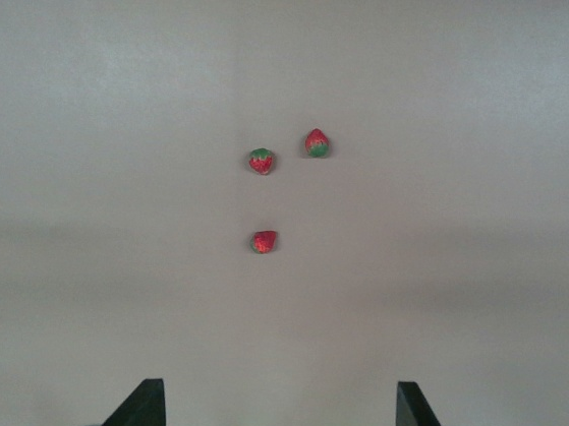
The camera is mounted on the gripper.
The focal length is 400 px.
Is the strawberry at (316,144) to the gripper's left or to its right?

right

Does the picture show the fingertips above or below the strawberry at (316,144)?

below

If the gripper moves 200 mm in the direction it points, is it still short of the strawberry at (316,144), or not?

yes

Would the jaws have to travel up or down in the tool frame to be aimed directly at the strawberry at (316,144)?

up

